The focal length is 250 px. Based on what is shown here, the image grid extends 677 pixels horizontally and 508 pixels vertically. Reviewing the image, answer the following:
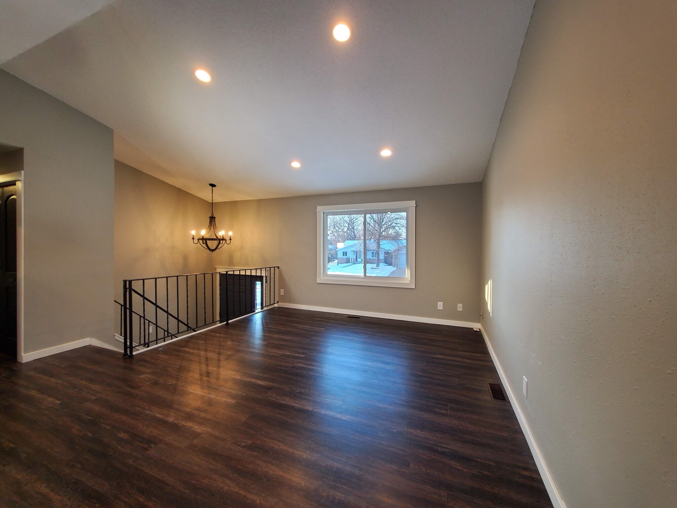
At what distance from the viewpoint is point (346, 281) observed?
4855 mm

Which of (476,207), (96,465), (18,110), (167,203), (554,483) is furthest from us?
(167,203)

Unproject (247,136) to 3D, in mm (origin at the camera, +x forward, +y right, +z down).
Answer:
(3248, -1164, -1498)

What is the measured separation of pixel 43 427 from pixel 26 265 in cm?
200

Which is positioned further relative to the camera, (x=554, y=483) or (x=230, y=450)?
(x=230, y=450)

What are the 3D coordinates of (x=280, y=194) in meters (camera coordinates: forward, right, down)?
(5.17, -1.17, -1.21)

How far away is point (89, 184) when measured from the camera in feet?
10.8

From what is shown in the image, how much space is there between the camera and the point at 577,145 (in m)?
1.04

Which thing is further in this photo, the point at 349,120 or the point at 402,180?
the point at 402,180

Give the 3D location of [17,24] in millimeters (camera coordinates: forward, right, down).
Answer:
(2176, -2747, -1963)

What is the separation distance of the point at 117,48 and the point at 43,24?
1.84 ft

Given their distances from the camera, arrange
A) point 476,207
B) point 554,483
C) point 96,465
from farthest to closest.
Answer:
1. point 476,207
2. point 96,465
3. point 554,483

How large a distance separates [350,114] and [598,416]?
2.81 m

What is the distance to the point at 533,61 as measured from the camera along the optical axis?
1561mm

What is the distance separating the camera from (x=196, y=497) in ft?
4.16

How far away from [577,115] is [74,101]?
4.73 meters

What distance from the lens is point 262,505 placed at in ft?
4.03

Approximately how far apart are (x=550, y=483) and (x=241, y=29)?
11.2 feet

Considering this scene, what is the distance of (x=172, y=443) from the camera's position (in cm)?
161

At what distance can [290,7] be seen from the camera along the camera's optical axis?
1.73 metres

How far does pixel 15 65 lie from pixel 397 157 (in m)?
4.18

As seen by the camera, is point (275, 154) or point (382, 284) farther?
point (382, 284)

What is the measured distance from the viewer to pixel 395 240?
4.57 metres
